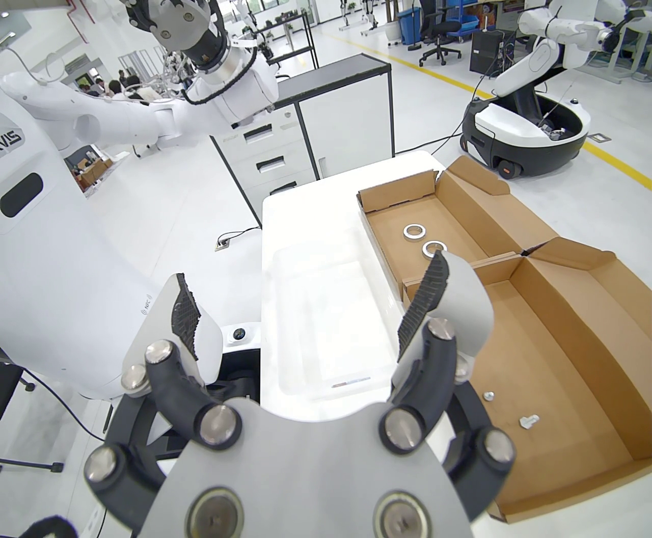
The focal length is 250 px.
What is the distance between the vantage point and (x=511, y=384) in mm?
343

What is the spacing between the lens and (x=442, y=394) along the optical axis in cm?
6.5

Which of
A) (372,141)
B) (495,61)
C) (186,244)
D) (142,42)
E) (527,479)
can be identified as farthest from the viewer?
(142,42)

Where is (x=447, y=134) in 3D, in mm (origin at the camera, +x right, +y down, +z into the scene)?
(1174, -1103, 2115)

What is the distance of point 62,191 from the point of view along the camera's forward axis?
0.327 metres

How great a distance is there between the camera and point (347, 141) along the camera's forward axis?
1.047m

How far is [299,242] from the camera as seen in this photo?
683 millimetres

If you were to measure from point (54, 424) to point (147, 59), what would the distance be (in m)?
6.298

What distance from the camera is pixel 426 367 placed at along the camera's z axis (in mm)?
70

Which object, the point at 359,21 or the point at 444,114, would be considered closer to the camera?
the point at 444,114

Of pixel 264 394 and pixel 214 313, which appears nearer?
pixel 264 394

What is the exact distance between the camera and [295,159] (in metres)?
1.070

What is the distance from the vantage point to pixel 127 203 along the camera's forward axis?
3.134 m

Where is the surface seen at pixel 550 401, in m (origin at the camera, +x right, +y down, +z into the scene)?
(0.333, 0.202, 0.316)

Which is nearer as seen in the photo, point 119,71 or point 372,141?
point 372,141

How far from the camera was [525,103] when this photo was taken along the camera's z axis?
1501 mm

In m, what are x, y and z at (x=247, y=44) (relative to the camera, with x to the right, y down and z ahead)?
(-0.097, -0.307, 0.338)

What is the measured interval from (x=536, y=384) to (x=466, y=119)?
192.3 cm

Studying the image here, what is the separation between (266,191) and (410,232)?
794 millimetres

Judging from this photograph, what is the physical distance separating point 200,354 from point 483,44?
434.3cm

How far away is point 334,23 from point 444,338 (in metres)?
7.411

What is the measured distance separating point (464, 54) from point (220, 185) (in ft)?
13.545

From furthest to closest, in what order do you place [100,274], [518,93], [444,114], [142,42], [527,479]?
[142,42] → [444,114] → [518,93] → [100,274] → [527,479]
